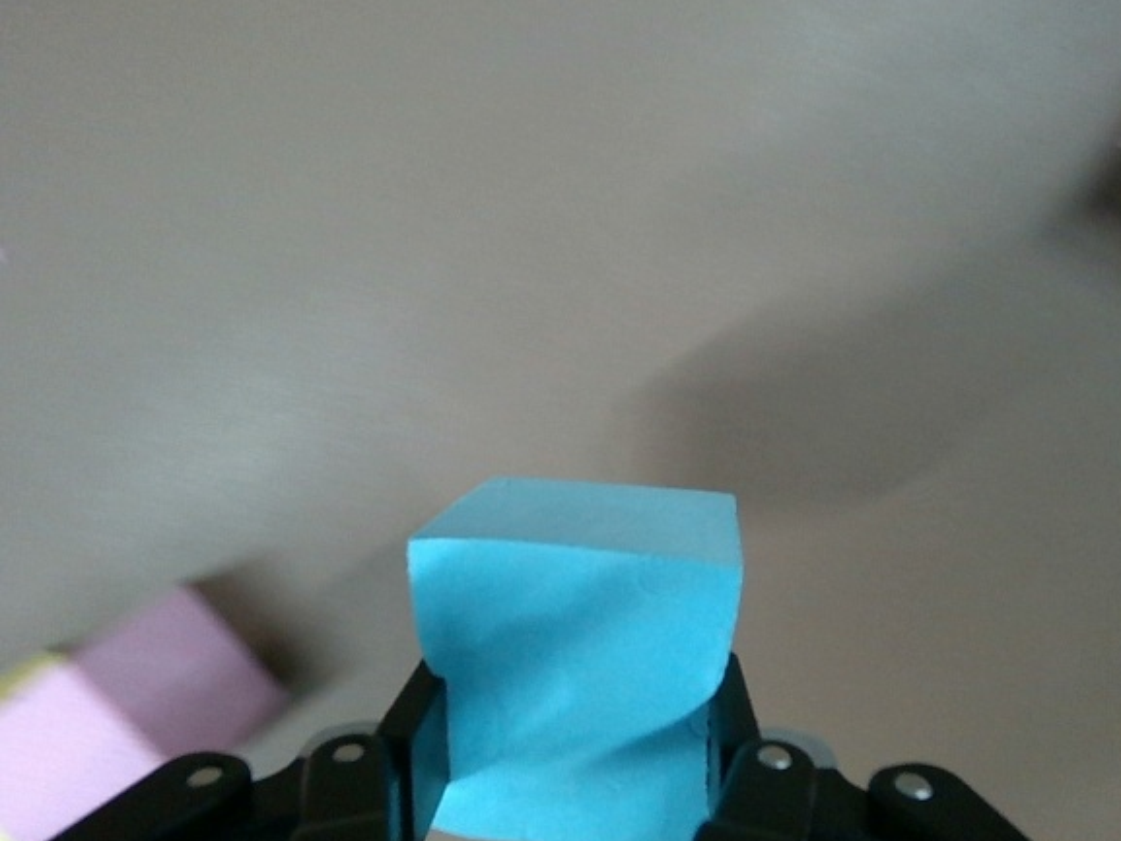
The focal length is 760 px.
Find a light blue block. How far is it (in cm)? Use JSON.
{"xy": [576, 605], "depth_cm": 13.4}
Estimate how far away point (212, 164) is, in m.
0.265
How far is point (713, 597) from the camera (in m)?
0.131
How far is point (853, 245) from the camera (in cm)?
27.4
